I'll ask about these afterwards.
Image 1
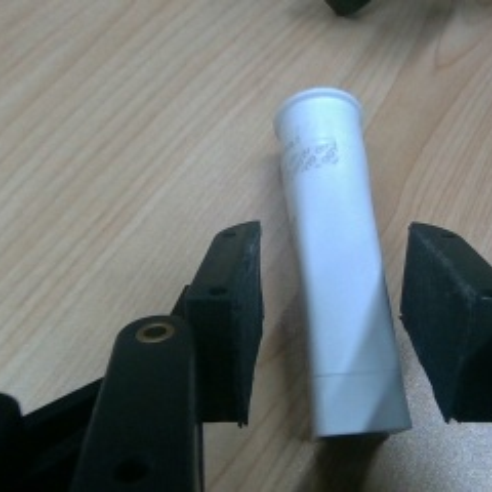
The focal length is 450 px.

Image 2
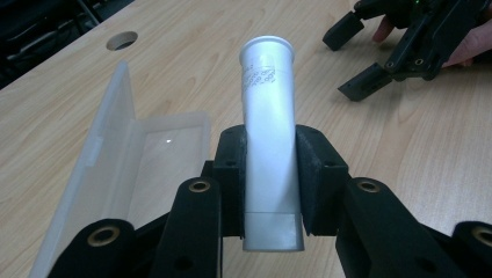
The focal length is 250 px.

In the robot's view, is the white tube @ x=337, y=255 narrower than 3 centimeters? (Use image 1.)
Yep.

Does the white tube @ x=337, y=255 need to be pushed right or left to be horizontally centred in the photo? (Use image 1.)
Left.

